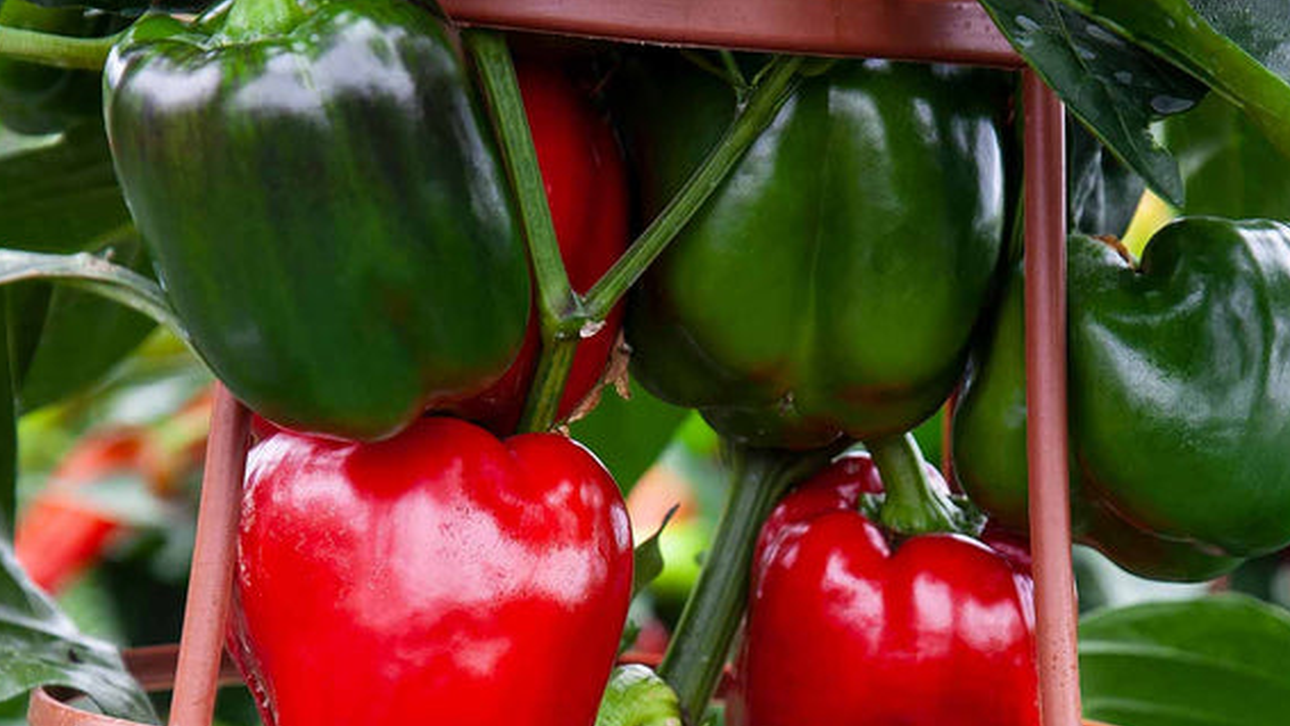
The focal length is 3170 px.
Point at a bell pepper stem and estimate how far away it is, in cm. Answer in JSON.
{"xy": [535, 231], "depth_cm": 58.9}
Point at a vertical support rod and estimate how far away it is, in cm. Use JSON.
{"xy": [1068, 693], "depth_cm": 58.9}
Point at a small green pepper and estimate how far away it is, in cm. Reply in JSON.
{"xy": [321, 199], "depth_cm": 55.0}
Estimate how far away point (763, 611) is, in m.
0.674
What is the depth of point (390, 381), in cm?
56.9
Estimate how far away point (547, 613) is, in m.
0.593
